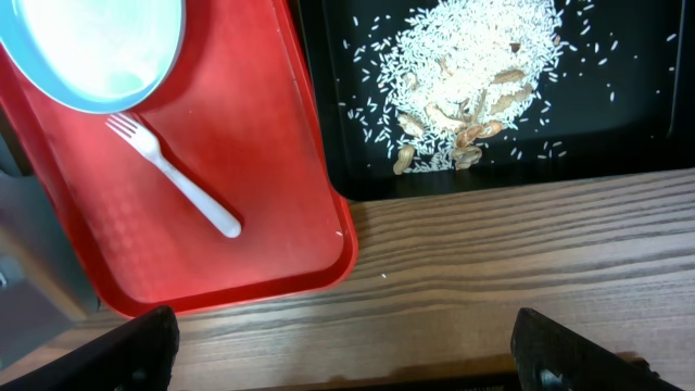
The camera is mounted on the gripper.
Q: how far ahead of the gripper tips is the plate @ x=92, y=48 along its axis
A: 26.6 centimetres
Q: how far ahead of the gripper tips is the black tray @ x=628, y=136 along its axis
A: 18.9 centimetres
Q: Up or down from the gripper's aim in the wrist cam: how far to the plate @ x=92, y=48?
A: 6.1 centimetres up
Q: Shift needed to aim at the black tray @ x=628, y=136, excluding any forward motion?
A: 21.4 centimetres right / 0.2 centimetres up
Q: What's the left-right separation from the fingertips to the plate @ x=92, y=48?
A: 22.8 centimetres left
